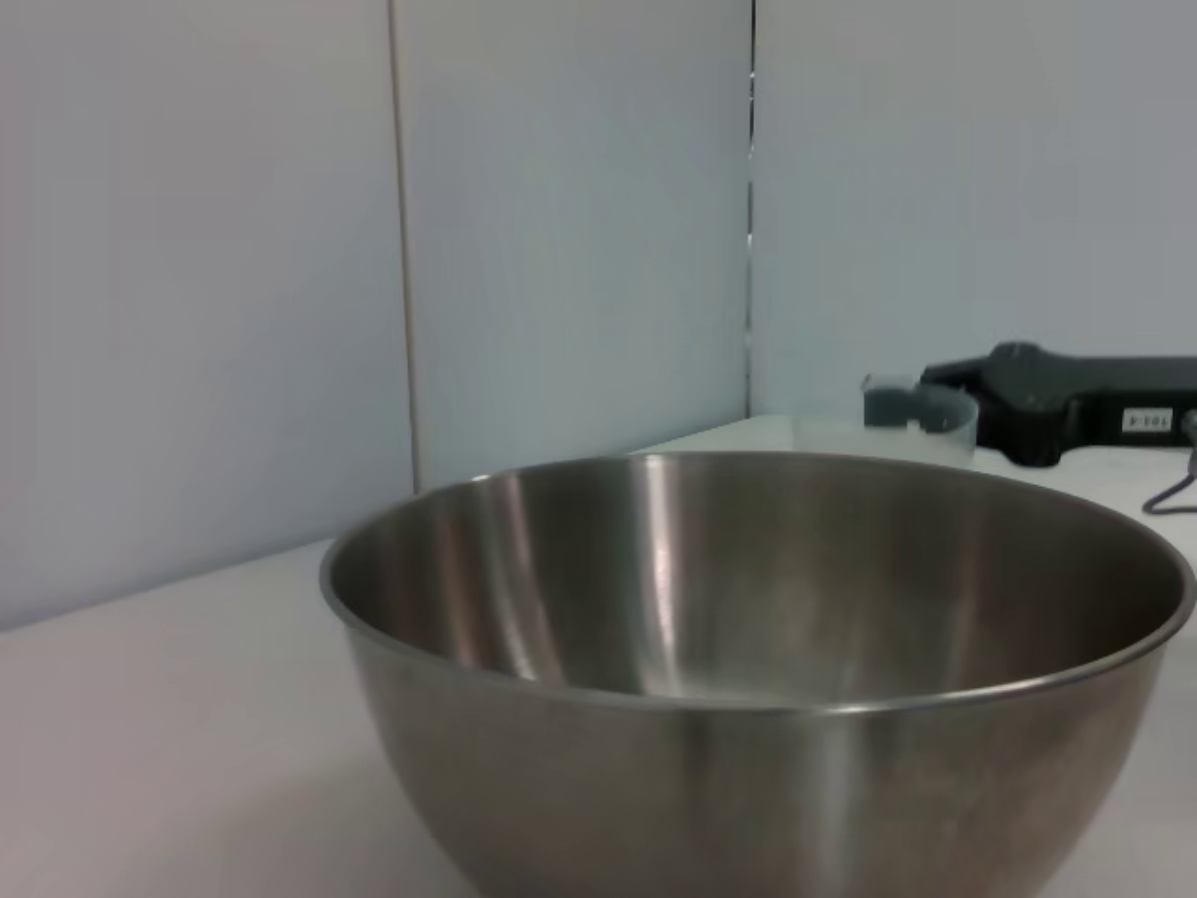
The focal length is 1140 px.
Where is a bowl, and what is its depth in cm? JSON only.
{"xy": [754, 674], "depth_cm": 39.5}
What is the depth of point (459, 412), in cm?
72.2
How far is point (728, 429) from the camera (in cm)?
94.4
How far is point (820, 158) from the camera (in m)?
0.916
